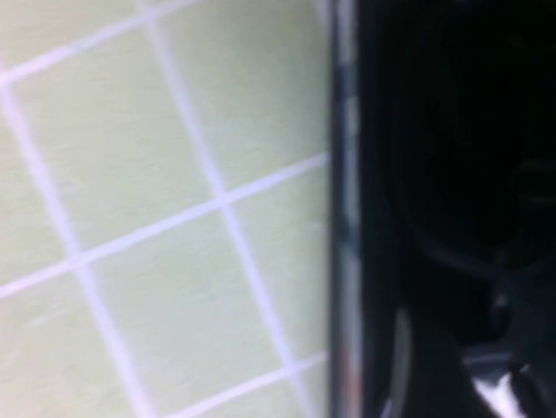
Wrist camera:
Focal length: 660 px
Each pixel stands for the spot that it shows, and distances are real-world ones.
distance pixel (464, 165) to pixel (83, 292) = 10.3 cm.
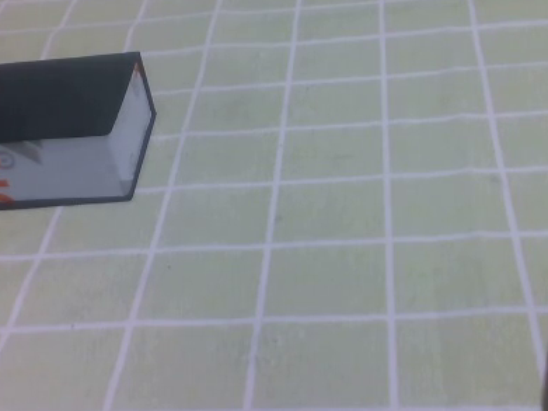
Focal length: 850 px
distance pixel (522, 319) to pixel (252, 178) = 13.9 cm.
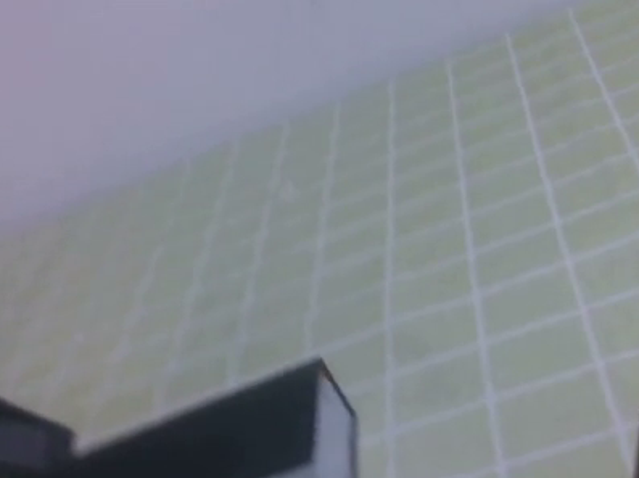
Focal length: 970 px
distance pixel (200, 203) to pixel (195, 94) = 9.4 cm.
